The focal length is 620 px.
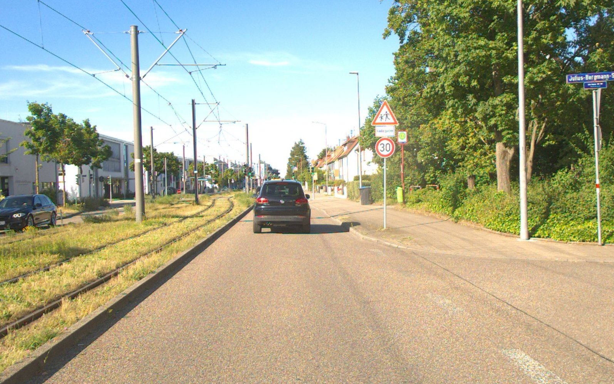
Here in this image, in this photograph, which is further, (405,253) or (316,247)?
(316,247)

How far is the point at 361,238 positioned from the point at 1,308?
11.7 meters

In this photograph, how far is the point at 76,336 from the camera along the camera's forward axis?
6059 millimetres

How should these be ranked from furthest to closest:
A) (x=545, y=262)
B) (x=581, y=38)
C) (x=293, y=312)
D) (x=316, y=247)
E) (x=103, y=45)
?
(x=103, y=45)
(x=581, y=38)
(x=316, y=247)
(x=545, y=262)
(x=293, y=312)

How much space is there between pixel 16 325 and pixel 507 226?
42.7 feet

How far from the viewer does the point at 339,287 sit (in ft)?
31.0

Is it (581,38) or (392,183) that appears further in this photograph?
(392,183)

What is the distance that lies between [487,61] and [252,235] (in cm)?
831

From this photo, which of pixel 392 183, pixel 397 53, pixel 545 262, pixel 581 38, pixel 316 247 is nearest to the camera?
pixel 545 262

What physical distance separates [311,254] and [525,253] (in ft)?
15.3

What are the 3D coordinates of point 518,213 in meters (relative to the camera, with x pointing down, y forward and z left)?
(0.58, 17.08, -5.80)

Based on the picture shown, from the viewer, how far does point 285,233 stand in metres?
19.6

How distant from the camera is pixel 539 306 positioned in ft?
26.1

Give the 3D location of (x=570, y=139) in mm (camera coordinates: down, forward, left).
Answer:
(-1545, 19315, -8181)

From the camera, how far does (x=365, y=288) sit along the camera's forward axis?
30.7 feet

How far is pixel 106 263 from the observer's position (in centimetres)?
1169

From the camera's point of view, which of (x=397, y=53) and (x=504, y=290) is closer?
(x=504, y=290)

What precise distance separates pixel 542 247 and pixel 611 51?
6.81 metres

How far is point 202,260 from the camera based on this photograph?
42.1 feet

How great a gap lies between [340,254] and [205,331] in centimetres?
724

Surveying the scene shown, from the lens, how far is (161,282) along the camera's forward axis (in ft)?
32.6

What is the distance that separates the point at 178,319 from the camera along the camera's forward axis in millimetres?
7286

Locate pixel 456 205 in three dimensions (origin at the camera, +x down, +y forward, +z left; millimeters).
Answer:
(434, 21455, -5168)
